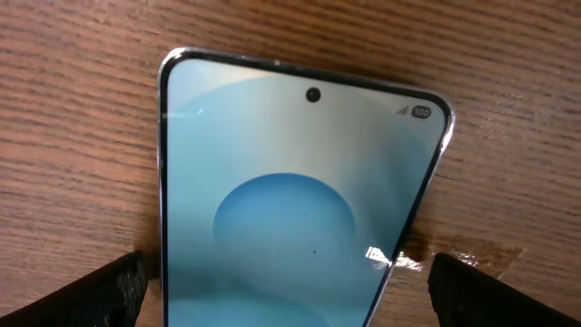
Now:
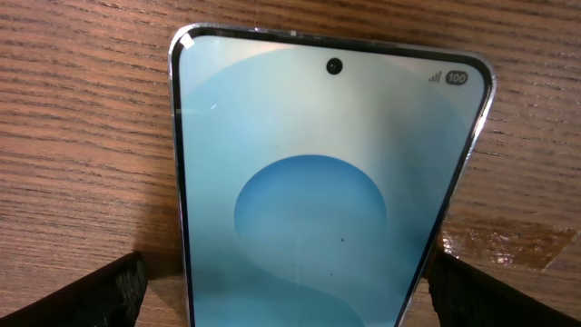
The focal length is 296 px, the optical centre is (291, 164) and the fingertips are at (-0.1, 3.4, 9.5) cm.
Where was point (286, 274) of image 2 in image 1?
[260, 282]
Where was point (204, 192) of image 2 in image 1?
[186, 201]
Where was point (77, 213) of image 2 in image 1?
[54, 218]
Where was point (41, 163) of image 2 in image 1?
[19, 167]
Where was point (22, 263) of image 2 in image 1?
out of view
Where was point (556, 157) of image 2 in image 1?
[506, 184]
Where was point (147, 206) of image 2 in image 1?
[126, 213]
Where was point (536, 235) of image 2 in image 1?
[488, 252]
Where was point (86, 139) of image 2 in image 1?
[69, 146]
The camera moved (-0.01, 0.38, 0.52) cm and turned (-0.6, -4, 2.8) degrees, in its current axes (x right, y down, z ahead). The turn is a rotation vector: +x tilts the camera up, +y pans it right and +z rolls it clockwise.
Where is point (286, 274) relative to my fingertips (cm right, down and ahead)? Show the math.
Same point in image 1: (260, 282)
Lens distortion: small
Without the rotation = (260, 282) rotated by (0.6, 4, -2.8) degrees = (287, 279)
Disparity in y = 279 − 274 = 5 px, too small to triangulate
Depth by eye ≈ 8.9 cm
Right of the camera = (x − centre x) × depth / focal length = (286 − 291) × 8.9 / 296 = -0.2 cm
Down from the camera = (y − centre y) × depth / focal length = (274 − 164) × 8.9 / 296 = 3.3 cm
From the fingertips = (right, down, depth) − fingertips = (-0.2, 3.3, 8.9) − (-0.1, 3.4, 9.5) = (-0.1, -0.1, -0.6) cm
Between the fingers? yes
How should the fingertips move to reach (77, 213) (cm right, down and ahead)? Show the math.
Same point in image 1: (54, 218)
Lens distortion: small
Without the rotation = (54, 218) rotated by (0.6, 4, -2.8) degrees = (89, 223)
Disparity in x = 89 − 77 = 12 px
Pixels from centre = 89 − 291 = -202 px
Depth = (focal length × move right − pixels from centre × move ahead) / disparity = (296 × (-0.01) − (-202) × 0.52) / 12 = (-2.96 − (-105.04)) / 12 = 102.08 / 12 = 8.5 cm
Right of the camera = (x − centre x) × depth / focal length = (77 − 291) × 8.5 / 296 = -6.1 cm
Down from the camera = (y − centre y) × depth / focal length = (213 − 164) × 8.5 / 296 = 1.4 cm
From the fingertips = (right, down, depth) − fingertips = (-6.1, 1.4, 8.5) − (-0.1, 3.4, 9.5) = (-6.0, -2.0, -1.0) cm
Between the fingers? no
